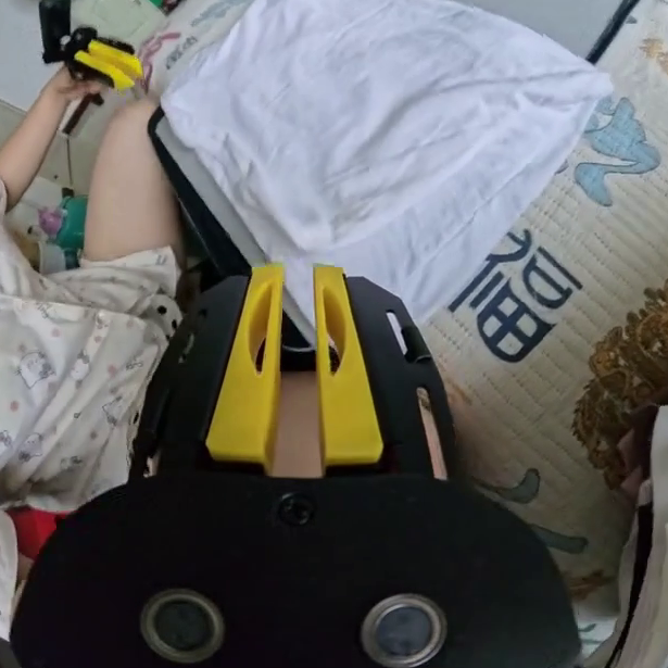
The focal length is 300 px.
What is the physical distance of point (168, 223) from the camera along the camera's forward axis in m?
0.52

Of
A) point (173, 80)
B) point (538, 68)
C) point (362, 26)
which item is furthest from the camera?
point (173, 80)

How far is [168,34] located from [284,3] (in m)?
0.43

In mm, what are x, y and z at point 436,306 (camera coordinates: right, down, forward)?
(93, -22, 270)

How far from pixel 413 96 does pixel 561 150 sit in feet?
0.54

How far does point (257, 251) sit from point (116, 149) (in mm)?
417

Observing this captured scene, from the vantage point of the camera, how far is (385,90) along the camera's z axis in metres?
0.26

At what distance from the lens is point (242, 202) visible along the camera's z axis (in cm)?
32.0

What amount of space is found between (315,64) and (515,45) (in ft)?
0.82

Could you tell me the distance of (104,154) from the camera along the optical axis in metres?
0.41

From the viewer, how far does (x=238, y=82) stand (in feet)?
1.10

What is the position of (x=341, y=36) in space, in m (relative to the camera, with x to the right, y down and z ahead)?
(0.022, -0.380, 0.274)

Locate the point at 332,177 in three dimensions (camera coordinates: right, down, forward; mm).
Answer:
(1, -158, 285)

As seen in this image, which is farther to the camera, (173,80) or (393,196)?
(173,80)

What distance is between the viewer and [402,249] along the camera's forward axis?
0.27 m

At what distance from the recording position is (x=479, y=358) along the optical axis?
0.842 ft

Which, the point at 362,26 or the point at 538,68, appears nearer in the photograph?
the point at 538,68

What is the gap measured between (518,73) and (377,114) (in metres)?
0.17

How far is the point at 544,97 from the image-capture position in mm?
206

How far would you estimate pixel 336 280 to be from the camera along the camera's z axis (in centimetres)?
10.7

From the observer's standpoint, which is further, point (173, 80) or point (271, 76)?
point (173, 80)

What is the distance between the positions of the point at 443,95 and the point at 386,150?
0.09m

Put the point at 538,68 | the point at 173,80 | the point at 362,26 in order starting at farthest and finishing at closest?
the point at 173,80 > the point at 362,26 > the point at 538,68
